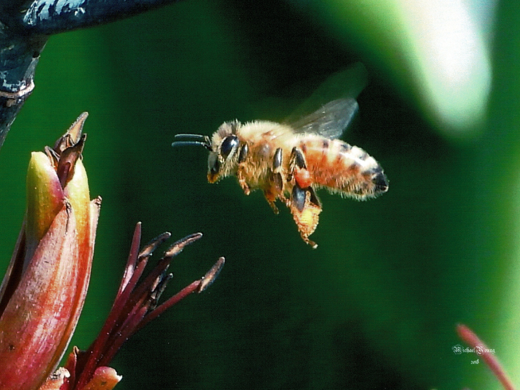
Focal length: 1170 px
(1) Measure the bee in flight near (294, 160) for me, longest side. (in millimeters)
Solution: I'd say 14 millimeters.
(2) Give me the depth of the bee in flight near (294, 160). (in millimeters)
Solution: 76 millimeters from the camera.
